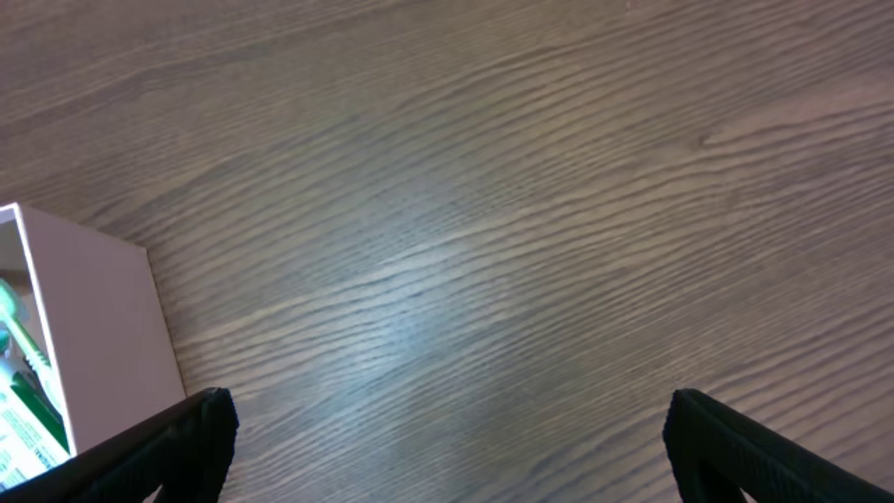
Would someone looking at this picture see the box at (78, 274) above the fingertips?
Yes.
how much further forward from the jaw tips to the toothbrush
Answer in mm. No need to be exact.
146mm.
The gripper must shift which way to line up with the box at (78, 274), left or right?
Left.
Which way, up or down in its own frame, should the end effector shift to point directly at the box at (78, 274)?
Down.
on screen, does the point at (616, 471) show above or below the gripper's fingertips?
Below.
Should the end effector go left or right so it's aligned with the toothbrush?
Left.
